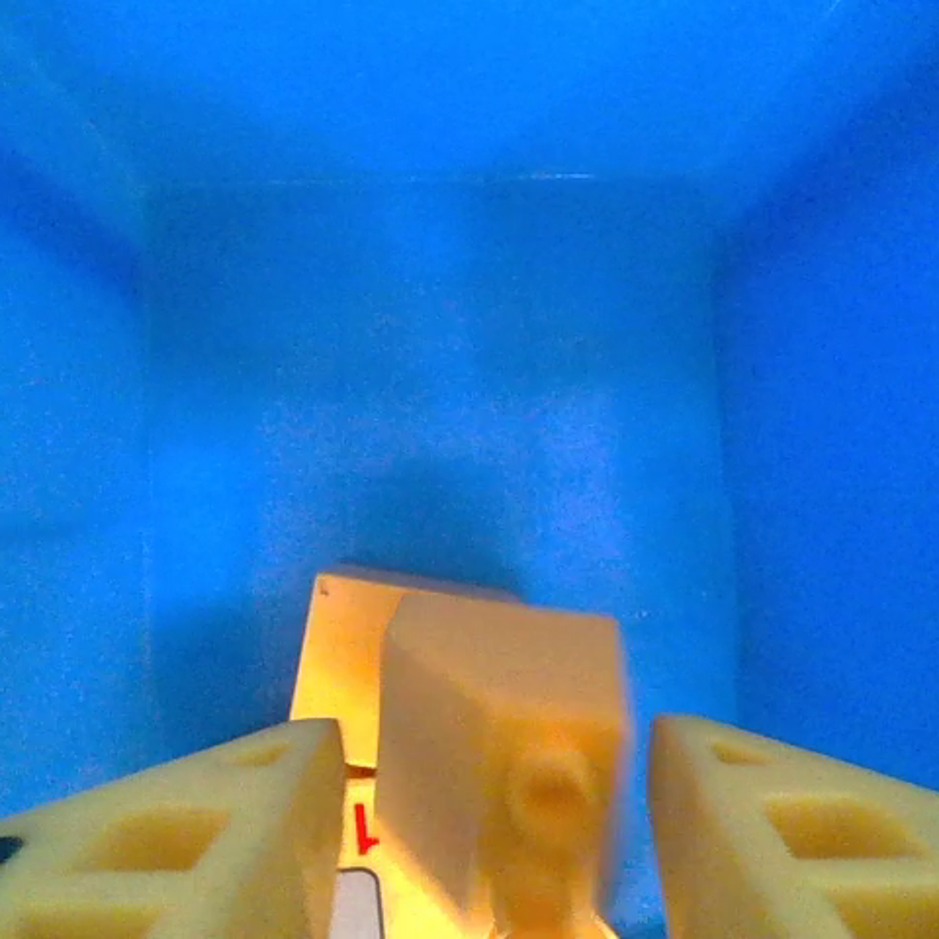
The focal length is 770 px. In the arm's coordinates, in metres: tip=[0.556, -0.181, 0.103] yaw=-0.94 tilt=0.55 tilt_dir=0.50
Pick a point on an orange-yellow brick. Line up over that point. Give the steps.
Orange-yellow brick: pixel (503, 773)
Spot straight below the gripper: (493, 759)
Error right in the picture ~ 0.001 m
Error up in the picture ~ 0.002 m
Picture right, in the arm's axes = (cos(yaw), sin(yaw)) = (cos(-0.94), sin(-0.94)) = (0.590, -0.808)
Picture up, in the arm's axes = (-sin(yaw), cos(yaw)) = (0.808, 0.590)
Move = error right * picture right + error up * picture up = 0.001 * (0.590, -0.808) + 0.002 * (0.808, 0.590) = (0.002, 0.000) m
New position = tip + move = (0.556, -0.181) + (0.002, 0.000) = (0.558, -0.181) m
Length of the move = sqrt(0.002**2 + 0.000**2) = 0.002 m
Lined up before the move (within 0.02 m)? 0.002 < 0.02, so yes
